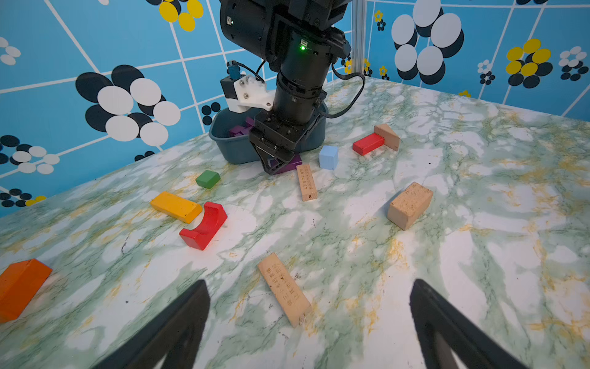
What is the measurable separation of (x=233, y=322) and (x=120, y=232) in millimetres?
250

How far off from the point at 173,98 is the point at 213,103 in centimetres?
9.4

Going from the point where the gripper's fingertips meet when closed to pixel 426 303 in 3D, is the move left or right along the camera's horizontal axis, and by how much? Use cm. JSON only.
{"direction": "right", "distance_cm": 4.8}

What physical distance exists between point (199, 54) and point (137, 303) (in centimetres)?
49.1

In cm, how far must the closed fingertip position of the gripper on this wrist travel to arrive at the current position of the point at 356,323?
15.4

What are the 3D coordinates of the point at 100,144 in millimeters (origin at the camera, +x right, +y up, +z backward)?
(-444, 57, -446)

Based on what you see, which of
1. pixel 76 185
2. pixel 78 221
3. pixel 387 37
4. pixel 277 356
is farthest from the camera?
pixel 387 37

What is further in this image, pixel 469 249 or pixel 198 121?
pixel 198 121

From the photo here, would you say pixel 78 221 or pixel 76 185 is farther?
pixel 76 185

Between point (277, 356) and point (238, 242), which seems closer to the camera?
point (277, 356)

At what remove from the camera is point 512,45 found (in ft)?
1.639

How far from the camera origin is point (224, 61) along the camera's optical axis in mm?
542

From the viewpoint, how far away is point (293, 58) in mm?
221

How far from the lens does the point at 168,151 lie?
0.508 m

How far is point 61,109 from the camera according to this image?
1.291 ft

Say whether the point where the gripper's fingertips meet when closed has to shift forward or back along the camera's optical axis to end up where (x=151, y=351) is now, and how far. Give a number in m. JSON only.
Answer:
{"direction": "back", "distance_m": 0.032}

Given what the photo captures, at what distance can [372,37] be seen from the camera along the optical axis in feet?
2.504

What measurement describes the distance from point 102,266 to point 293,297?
0.913ft

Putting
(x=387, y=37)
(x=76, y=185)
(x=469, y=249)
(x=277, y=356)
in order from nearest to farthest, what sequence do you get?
(x=277, y=356), (x=469, y=249), (x=76, y=185), (x=387, y=37)

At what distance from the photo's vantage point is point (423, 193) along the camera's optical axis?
0.929 ft

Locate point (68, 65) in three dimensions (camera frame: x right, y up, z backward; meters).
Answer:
(-0.435, 0.182, -0.378)

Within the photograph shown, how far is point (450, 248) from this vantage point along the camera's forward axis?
253mm

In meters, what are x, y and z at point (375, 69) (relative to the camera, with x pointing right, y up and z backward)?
(0.276, 0.374, -0.807)

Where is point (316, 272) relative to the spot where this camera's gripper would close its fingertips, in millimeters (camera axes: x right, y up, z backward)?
(13, -62, -155)

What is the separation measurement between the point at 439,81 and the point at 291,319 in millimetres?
749

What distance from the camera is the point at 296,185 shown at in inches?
14.50

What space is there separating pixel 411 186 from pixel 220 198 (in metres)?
0.309
